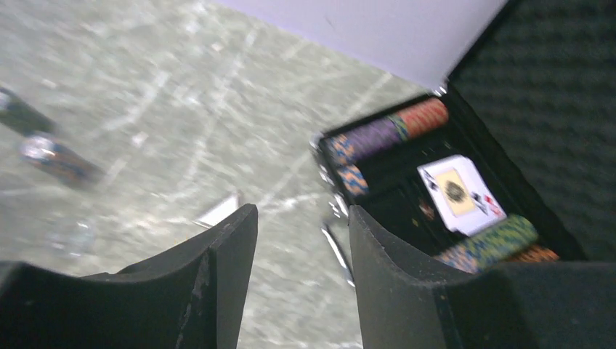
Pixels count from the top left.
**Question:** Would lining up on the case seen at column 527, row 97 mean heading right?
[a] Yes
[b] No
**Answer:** [a] Yes

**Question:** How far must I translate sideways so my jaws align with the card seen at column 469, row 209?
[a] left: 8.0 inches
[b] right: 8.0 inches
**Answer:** [b] right: 8.0 inches

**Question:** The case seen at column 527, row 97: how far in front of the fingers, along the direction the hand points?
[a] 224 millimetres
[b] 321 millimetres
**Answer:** [a] 224 millimetres

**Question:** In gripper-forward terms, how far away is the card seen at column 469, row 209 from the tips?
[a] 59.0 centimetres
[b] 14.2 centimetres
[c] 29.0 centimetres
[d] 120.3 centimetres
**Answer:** [b] 14.2 centimetres

